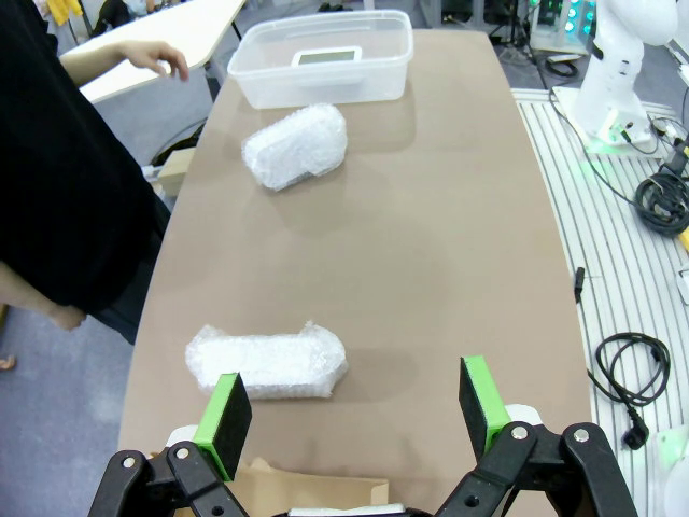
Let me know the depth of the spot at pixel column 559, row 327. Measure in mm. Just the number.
434
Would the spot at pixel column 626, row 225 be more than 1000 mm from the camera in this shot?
no
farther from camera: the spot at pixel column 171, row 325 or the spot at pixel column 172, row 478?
spot at pixel column 171, row 325
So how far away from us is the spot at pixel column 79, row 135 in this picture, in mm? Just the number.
517
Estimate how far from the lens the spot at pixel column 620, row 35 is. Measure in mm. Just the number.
533
